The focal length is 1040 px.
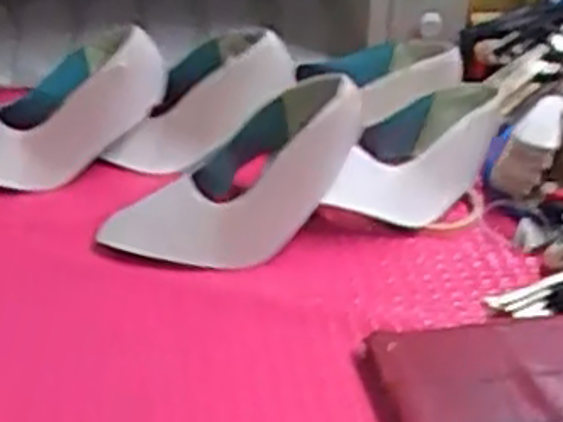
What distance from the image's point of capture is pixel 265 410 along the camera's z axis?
78.2 centimetres

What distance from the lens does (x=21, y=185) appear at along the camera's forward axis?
1.014 m

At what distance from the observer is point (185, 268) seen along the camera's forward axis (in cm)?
90.4

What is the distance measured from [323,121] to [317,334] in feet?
0.597

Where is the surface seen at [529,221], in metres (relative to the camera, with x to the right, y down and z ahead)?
(0.221, 0.010, 0.949)

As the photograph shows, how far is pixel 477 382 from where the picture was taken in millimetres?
742

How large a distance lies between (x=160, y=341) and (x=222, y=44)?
321 mm

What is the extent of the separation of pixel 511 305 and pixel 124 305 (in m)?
0.328

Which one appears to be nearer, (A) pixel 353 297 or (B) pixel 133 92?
(A) pixel 353 297

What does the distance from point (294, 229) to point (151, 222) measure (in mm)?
125

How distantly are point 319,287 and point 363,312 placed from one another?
0.046 m

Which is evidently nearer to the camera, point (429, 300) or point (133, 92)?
point (429, 300)

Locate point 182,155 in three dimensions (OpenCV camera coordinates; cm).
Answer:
(-9.8, -5.4, 102.6)

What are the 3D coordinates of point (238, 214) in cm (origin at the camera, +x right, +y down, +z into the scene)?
(-3.8, 0.3, 91.3)

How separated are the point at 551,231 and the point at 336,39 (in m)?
0.602

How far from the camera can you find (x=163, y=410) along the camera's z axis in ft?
2.560

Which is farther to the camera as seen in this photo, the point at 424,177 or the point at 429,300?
the point at 424,177

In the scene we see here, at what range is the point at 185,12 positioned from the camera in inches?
52.34

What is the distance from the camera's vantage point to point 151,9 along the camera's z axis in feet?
4.273

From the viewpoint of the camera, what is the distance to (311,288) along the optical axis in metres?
0.901

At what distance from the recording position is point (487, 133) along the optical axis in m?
0.990
